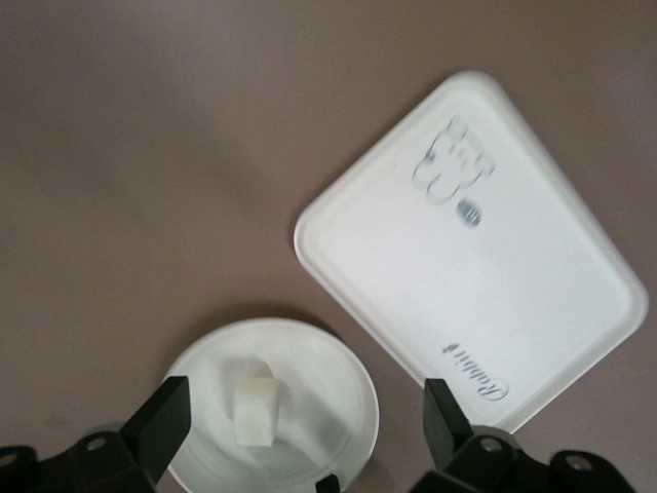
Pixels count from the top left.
Operator: What horizontal-and-vertical displacement aligns the gripper with the plate seen at (326,430) (centimeters)? Use signs: + is right and up.
Robot: [+0.5, -13.3]
Operator: Along the approach direction, how far must the gripper still advance to reach the plate seen at (326,430) (centimeters)?
Robot: 21.3
